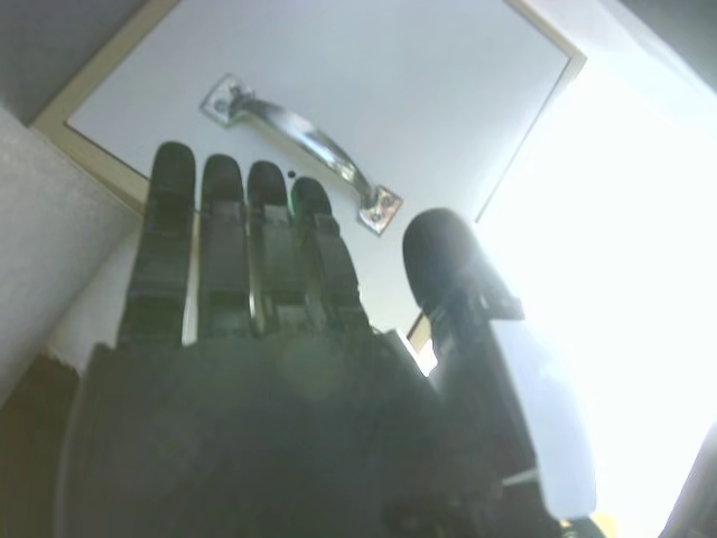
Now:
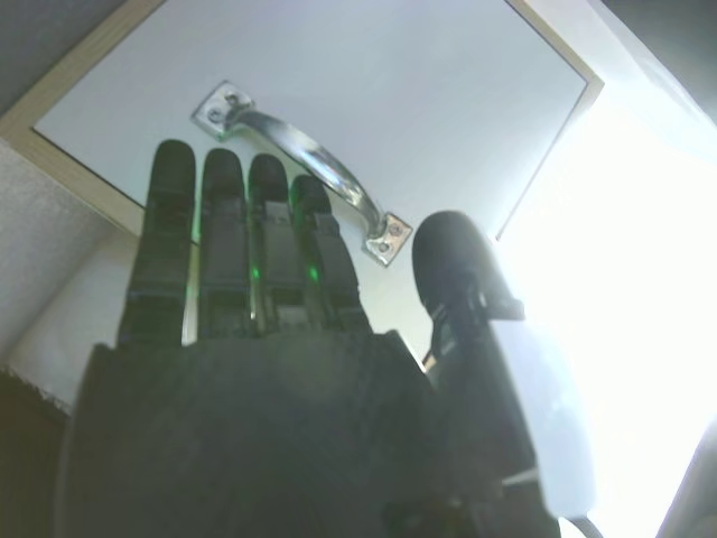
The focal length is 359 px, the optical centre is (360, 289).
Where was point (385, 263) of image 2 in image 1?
[378, 233]
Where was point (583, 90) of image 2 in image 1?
[565, 65]
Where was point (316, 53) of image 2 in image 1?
[309, 46]
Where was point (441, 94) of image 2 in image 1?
[427, 76]
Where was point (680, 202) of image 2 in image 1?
[687, 176]
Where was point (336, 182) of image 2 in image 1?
[331, 160]
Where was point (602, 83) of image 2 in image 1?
[584, 58]
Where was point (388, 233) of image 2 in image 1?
[379, 204]
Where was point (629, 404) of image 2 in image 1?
[639, 378]
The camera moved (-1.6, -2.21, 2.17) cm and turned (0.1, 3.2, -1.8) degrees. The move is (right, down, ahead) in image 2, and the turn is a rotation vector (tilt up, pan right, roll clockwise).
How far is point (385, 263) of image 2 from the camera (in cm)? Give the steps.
Match in image 1: (378, 233)
Lens distortion: small
Corrected for the turn = (378, 233) rotated by (-0.1, -3.2, 1.8) degrees = (360, 234)
Disparity in y = 234 − 263 = -29 px
Pixels from centre = 234 − 289 = -55 px
Depth = (focal length × move down − pixels from centre × move ahead) / disparity = (359 × (-2.21) − (-55) × 2.17) / (-29) = (-793.39 − (-119.35)) / (-29) = -674.04 / (-29) = 23.2 cm
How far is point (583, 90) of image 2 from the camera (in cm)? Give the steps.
Match in image 1: (565, 65)
Lens distortion: too large to triangulate
Depth by eye ≈ 26.7 cm
